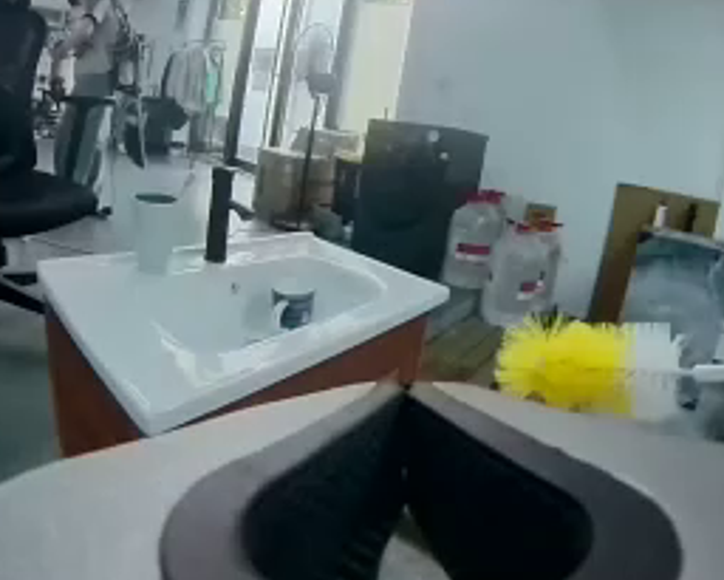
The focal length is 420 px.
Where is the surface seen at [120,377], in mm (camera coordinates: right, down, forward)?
(-251, 100, 433)

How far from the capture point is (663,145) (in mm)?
2069

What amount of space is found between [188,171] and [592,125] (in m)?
3.934

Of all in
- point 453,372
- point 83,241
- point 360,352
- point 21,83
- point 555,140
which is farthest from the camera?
point 555,140

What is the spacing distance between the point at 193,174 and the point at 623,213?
3.946m

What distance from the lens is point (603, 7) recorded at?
1998 mm

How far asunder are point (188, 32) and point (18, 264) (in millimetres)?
4185

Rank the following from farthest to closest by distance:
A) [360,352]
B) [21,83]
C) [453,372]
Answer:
[453,372] > [21,83] > [360,352]

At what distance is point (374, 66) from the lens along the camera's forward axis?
10.928 ft

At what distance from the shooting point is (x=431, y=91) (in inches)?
111.77

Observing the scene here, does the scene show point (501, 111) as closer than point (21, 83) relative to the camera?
No

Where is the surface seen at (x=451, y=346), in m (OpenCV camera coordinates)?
(0.384, 0.254, 1.883)

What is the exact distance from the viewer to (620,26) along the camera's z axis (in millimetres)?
1985

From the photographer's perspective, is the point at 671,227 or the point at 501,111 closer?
the point at 671,227

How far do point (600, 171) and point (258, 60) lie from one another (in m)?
3.717

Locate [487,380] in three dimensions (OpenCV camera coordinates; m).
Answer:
(0.480, 0.363, 1.657)

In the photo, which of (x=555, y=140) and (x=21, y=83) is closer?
(x=21, y=83)

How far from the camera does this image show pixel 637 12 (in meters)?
1.898

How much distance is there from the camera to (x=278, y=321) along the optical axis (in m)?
0.757

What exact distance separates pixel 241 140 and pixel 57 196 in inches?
151.95

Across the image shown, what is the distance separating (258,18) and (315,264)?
4.440 metres

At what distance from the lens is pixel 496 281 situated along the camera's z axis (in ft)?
7.079

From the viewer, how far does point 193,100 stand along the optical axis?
4349mm
